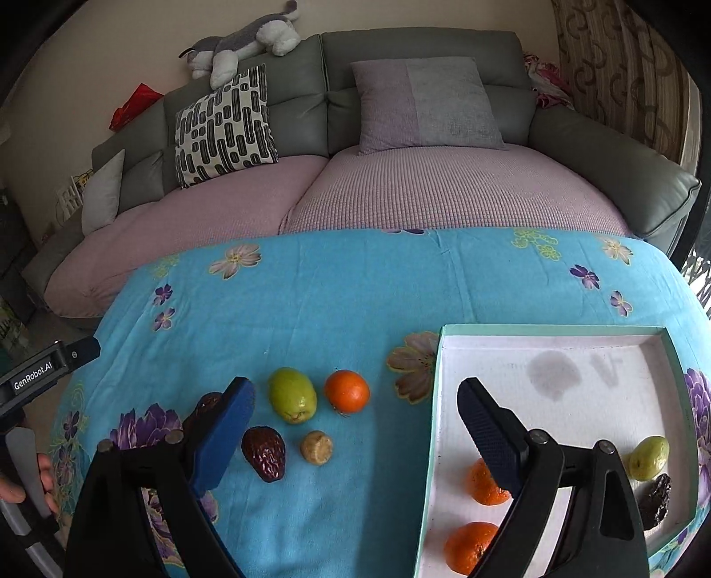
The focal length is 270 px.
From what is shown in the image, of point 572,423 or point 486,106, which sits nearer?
point 572,423

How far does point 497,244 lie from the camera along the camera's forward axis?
1.063 feet

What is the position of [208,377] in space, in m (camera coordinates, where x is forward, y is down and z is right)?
(0.253, 0.075, -0.155)

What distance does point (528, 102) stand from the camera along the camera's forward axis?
0.62m

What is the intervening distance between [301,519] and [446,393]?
0.15m

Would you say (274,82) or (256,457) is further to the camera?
(274,82)

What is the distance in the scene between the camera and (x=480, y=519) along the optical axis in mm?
132

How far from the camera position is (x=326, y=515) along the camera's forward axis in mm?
154

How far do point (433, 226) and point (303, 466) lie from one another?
1.242ft

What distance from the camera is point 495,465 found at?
7.2 centimetres

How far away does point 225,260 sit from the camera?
386mm

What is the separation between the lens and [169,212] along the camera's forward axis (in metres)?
0.65

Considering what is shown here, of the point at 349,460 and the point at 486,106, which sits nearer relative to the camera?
the point at 349,460

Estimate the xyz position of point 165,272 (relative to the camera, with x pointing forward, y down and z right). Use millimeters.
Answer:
(399, -60, -337)

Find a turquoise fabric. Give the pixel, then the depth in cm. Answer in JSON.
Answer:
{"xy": [338, 294], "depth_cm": 30.6}

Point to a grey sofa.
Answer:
[422,48]

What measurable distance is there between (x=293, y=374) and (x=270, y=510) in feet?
0.38

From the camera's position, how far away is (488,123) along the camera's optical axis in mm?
554

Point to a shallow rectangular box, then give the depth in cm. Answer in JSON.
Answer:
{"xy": [550, 331], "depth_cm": 19.9}

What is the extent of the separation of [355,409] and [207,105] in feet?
3.39
